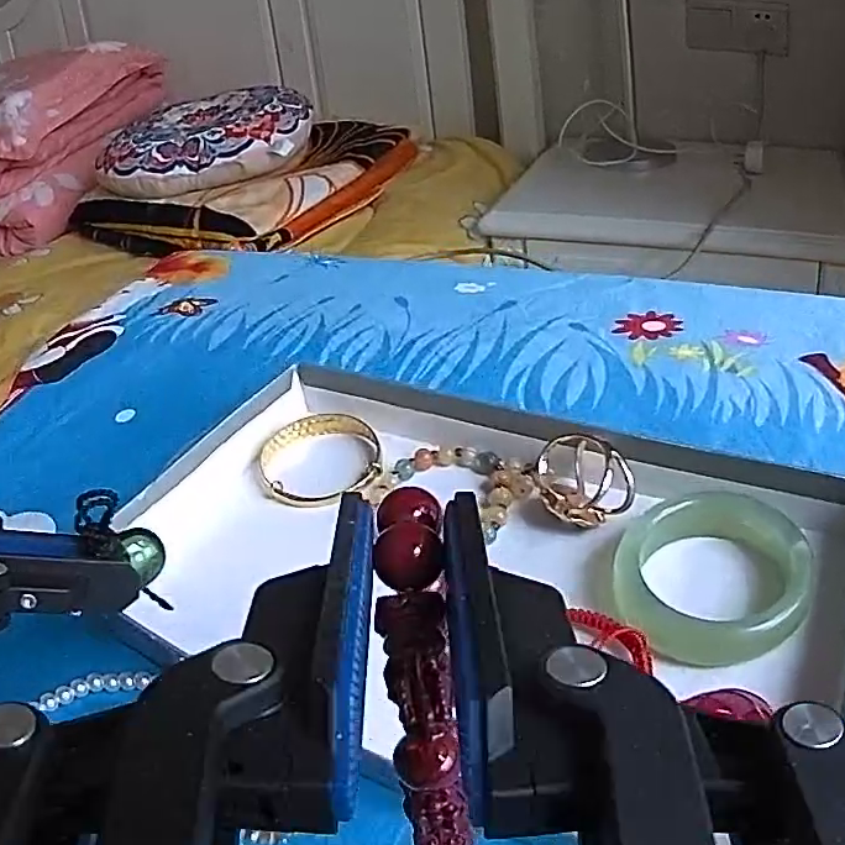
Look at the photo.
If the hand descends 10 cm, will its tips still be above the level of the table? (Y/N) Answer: Y.
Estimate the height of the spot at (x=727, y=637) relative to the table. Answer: It's 2.0 cm up.
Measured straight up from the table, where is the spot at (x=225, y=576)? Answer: Its height is 0.0 cm.
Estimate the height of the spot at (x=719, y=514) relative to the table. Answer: Its height is 1.7 cm.
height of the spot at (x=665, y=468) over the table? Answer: It's 1.9 cm up.
